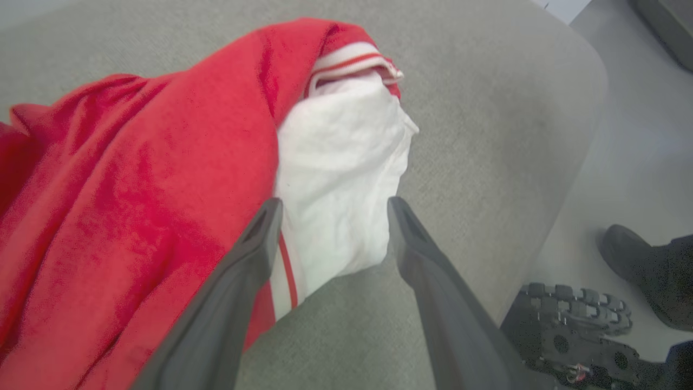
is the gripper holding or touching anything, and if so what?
doesn't look like it's gripping anything, the open fingers are over the red and white fabric

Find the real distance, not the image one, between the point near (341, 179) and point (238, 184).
Roughly 0.060 meters in a straight line.

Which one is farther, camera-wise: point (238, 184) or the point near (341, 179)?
Farther: the point near (341, 179)

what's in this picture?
a crumpled red and white piece of clothing or fabric lies on a grey surface between two dark gripper fingers, with a dark boot and some black equipment off to the right.

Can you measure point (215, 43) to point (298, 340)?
0.229 meters

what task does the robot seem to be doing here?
handling cloth, maybe folding or picking it up

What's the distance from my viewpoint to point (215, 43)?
0.214 meters from the camera.

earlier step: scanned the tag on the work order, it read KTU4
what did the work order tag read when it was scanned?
KTU4

